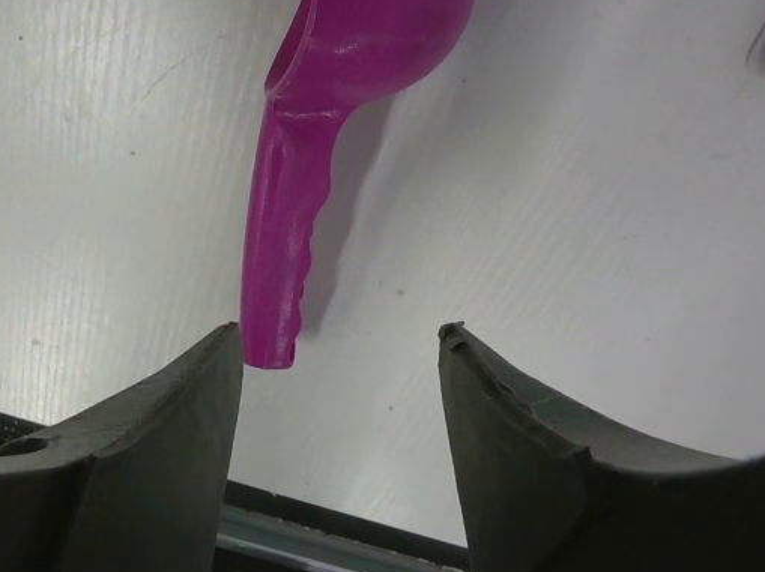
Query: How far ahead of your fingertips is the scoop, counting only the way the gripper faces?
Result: 44 mm ahead.
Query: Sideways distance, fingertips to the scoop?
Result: About 10 mm right.
